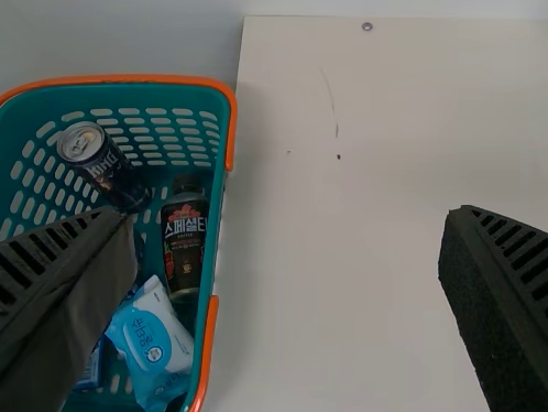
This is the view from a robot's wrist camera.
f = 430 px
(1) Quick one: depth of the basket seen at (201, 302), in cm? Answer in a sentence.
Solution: The basket seen at (201, 302) appears at a camera distance of 36.1 cm.
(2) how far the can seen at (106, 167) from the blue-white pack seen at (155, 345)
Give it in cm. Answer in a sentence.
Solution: The vector from the can seen at (106, 167) to the blue-white pack seen at (155, 345) has a length of 21.3 cm.
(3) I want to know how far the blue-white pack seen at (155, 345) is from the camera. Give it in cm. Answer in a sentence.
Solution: In camera coordinates, the blue-white pack seen at (155, 345) has a depth of 48.2 cm.
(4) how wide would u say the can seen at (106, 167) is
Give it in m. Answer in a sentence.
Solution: In reality, the can seen at (106, 167) is 0.050 m wide.
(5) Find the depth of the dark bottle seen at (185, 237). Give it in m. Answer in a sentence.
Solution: Relative to the camera, the dark bottle seen at (185, 237) sits at a depth of 0.526 m.
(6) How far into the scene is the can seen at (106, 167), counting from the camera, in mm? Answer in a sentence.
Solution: The estimated depth of the can seen at (106, 167) from the camera is 506 mm.
